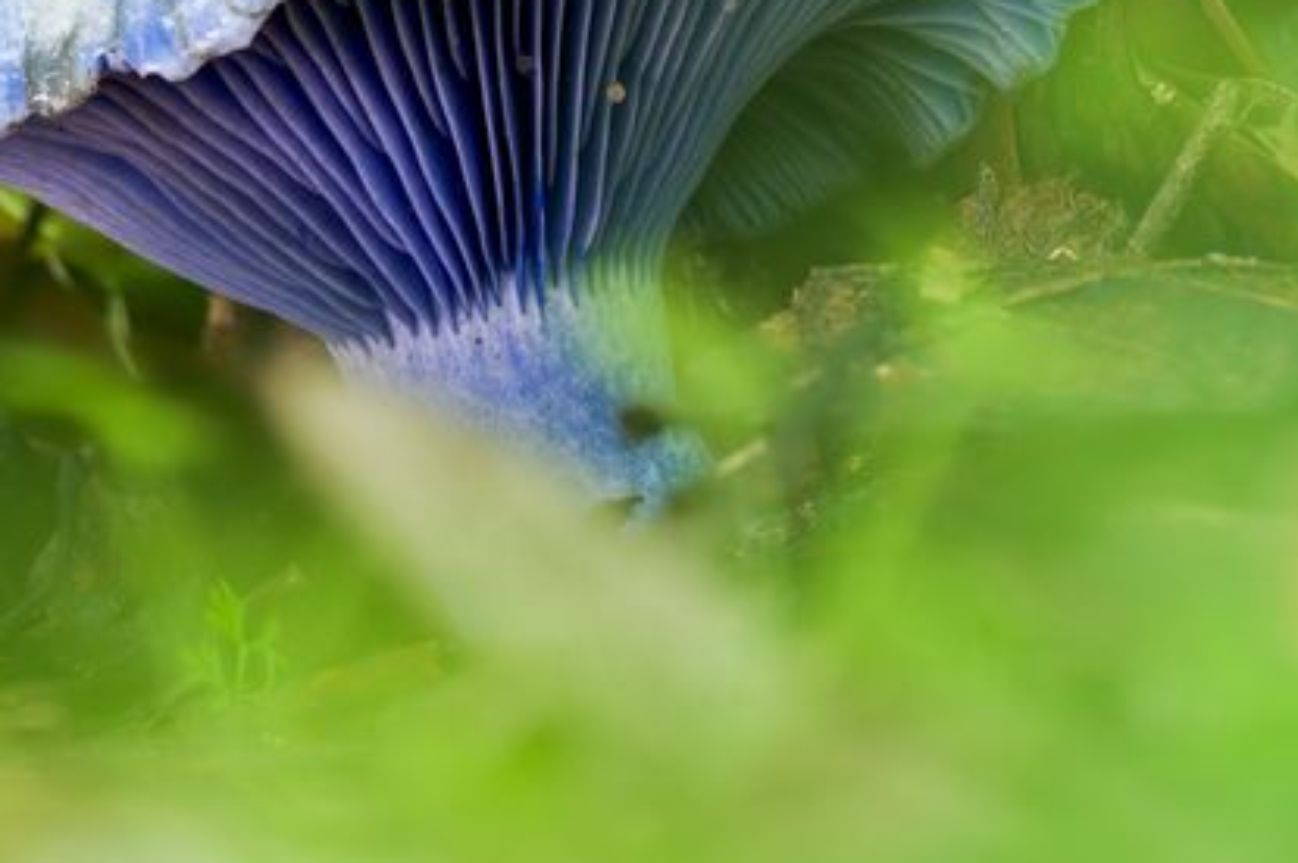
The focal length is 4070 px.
**Report the depth value at the mushroom stem seen at column 552, row 379. I need it in cm.**
Around 25.1 centimetres.

